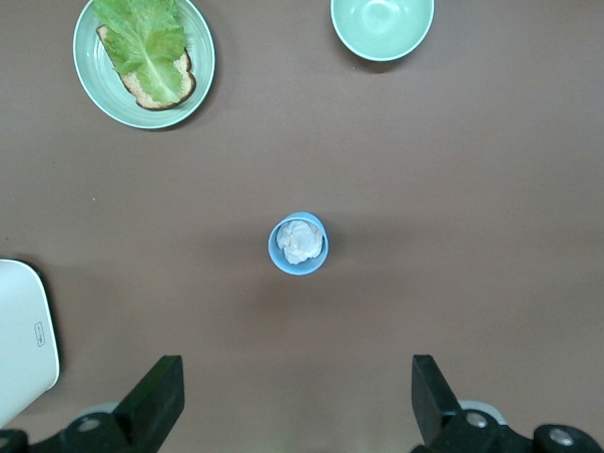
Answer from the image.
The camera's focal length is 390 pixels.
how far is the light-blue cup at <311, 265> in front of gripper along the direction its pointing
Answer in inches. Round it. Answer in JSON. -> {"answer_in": 15}
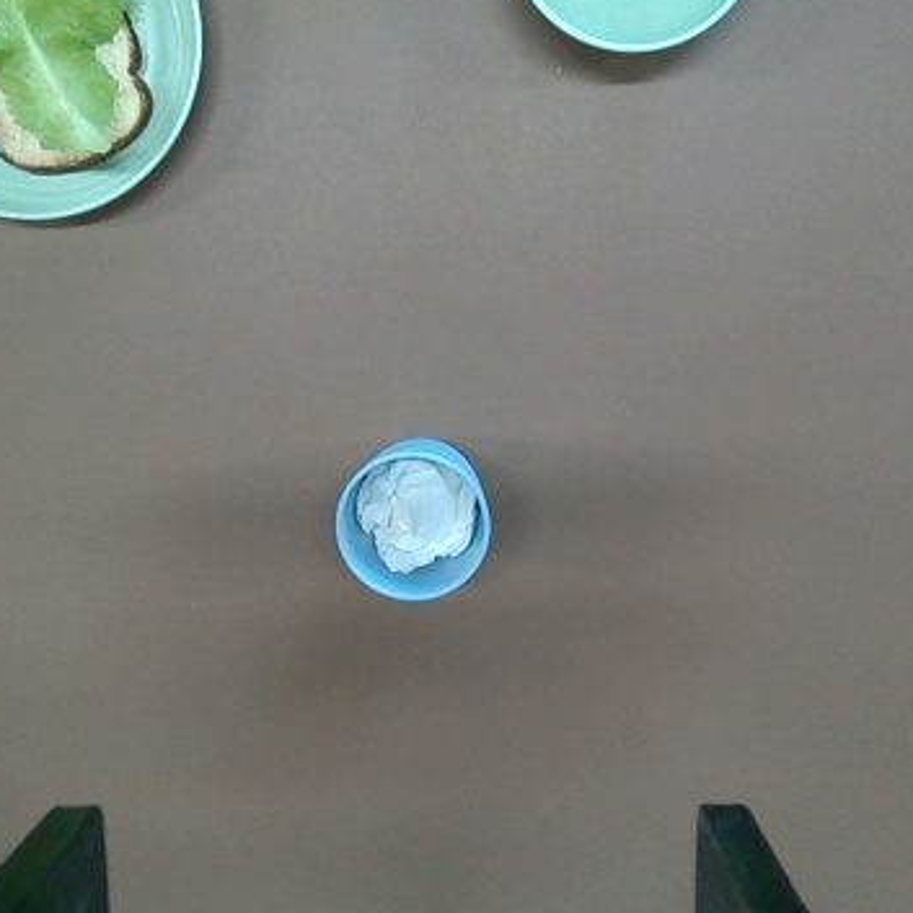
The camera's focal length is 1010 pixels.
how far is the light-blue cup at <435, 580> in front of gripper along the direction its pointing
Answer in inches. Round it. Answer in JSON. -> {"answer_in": 15}
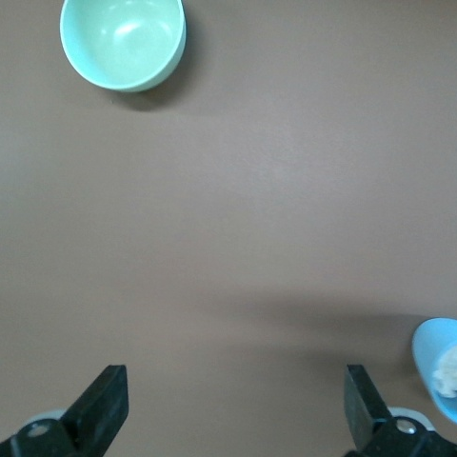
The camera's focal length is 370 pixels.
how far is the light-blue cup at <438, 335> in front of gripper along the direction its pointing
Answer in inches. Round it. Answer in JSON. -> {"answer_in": 7}
